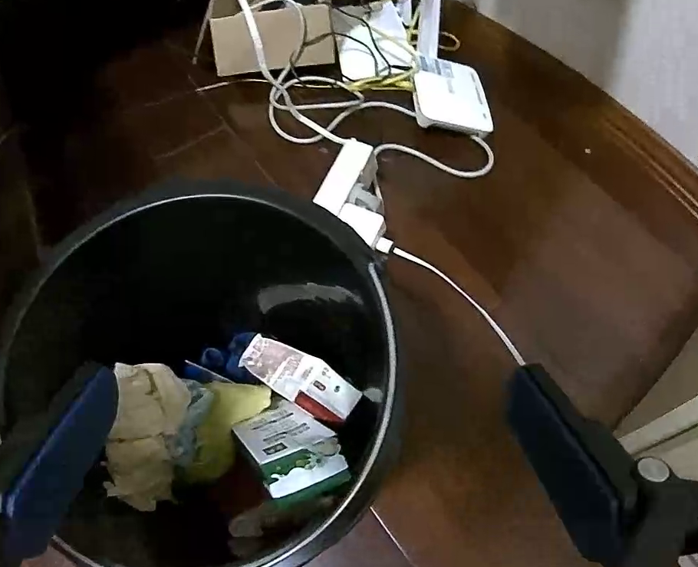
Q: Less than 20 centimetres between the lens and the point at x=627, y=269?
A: No
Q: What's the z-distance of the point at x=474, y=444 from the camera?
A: 43.1 centimetres
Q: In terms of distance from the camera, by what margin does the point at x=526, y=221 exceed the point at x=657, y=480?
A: 49.3 centimetres
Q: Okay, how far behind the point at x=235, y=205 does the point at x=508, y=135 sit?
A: 35.2 centimetres
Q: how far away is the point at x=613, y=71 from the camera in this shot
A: 54.0 centimetres
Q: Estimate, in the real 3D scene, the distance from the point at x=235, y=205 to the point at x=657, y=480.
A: 26.6 centimetres
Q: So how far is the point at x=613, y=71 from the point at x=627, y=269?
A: 27.7 centimetres
